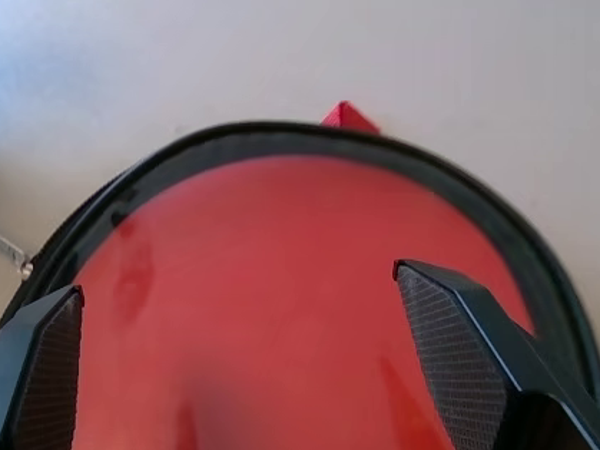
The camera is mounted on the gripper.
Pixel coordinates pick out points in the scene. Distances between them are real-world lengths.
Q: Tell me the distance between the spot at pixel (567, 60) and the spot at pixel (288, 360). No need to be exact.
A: 0.17 m
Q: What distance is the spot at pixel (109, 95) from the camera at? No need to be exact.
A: 0.24 m
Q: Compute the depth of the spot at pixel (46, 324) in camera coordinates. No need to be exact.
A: 0.10 m
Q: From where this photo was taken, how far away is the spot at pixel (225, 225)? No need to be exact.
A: 0.19 m
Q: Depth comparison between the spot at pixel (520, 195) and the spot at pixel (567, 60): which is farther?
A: The spot at pixel (567, 60)
